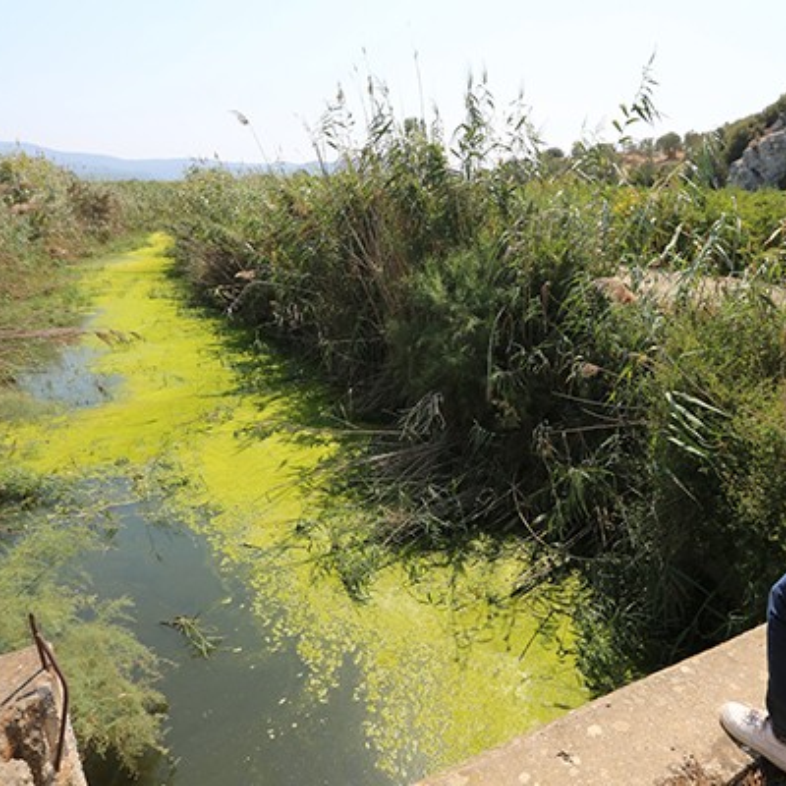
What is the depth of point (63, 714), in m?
1.49
